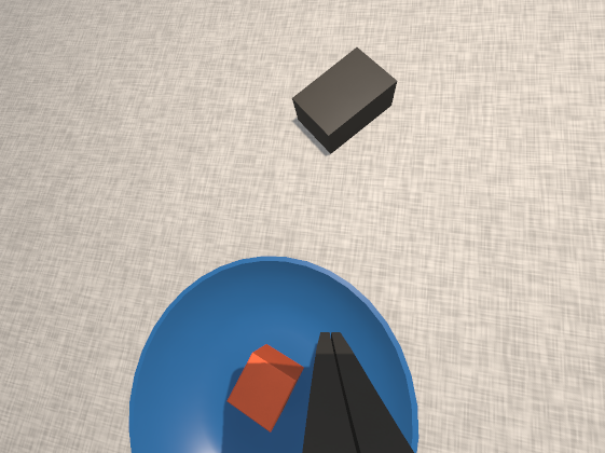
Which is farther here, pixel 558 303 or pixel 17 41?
pixel 17 41

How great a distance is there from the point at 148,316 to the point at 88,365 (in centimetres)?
5.7

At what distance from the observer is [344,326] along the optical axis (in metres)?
0.166

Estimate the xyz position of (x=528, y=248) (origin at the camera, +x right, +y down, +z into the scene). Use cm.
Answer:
(14.9, 1.5, 17.0)

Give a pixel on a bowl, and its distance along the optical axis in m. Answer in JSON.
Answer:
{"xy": [212, 356], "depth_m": 0.181}

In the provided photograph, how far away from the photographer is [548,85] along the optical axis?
0.642 feet

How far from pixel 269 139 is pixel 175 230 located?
0.107m

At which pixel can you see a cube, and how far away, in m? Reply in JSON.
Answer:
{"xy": [265, 386], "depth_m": 0.145}

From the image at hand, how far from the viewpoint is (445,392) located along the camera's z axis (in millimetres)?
158

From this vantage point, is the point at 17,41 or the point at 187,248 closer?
the point at 187,248

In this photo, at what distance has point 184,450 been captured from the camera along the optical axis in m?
0.160

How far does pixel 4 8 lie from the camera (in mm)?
329

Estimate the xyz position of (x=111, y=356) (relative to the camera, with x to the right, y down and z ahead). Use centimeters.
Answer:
(-14.4, 9.8, 19.9)

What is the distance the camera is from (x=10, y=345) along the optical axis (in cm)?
21.5

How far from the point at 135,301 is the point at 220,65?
0.221 meters

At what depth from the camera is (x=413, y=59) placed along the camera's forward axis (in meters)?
0.220

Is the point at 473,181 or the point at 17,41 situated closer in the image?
the point at 473,181

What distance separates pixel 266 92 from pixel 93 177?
0.573 feet

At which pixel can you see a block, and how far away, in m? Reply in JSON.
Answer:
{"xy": [344, 99], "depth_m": 0.192}

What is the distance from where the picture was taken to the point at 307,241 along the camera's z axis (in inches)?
7.72
